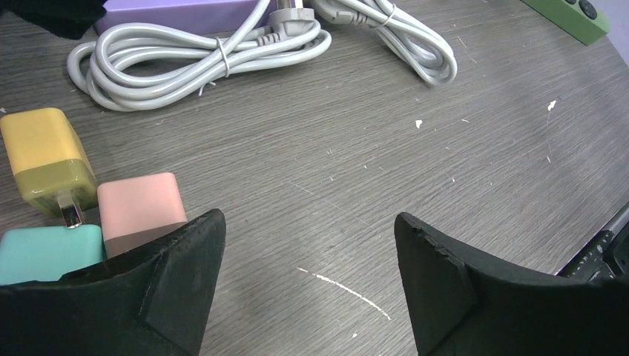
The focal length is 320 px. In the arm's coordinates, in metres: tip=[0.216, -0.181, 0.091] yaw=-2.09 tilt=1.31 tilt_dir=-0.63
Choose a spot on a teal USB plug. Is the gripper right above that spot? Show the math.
Teal USB plug: at (44, 252)
Spot straight below the gripper: (268, 250)
Error right in the picture ≈ -0.112 m
Error up in the picture ≈ -0.015 m
Picture right, in the arm's axes = (cos(yaw), sin(yaw)) = (cos(-2.09), sin(-2.09)) = (-0.496, -0.868)
Picture up, in the arm's axes = (-sin(yaw), cos(yaw)) = (0.868, -0.496)
Move = error right × picture right + error up × picture up = -0.112 × (-0.496, -0.868) + (-0.015) × (0.868, -0.496) = (0.043, 0.105) m
Goal = tip + move = (0.216, -0.181) + (0.043, 0.105) = (0.259, -0.076) m
Length of the move = √(0.043² + 0.105²) = 0.113 m
Lined up (within 0.02 m)? 0.113 ≥ 0.02, so no
